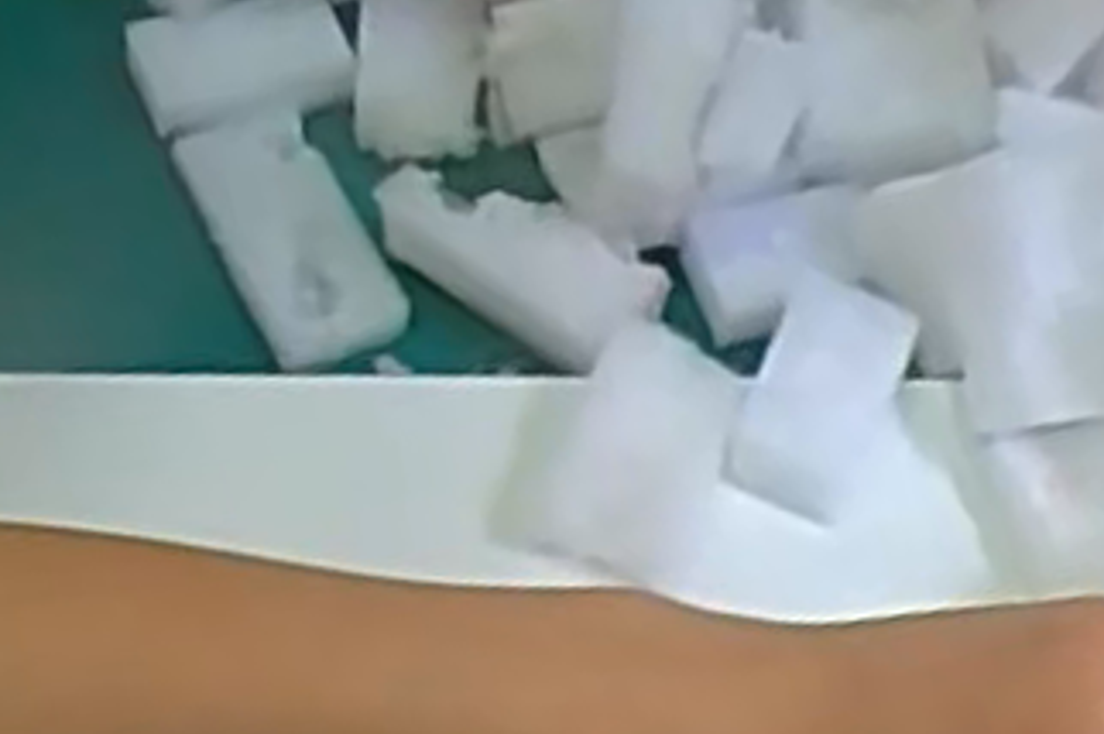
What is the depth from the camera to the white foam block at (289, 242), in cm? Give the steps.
Opposite edges: (225, 123), (358, 363)
True span across the line of sight ~ 6.0 cm
Span in the image = sqrt((358 - 225)**2 + (363 - 123)**2) = 274 px
Focal length ~ 2230 px
Distance = focal length * true span / span in the image = 2230 * 6.0 / 274 = 48.8 cm
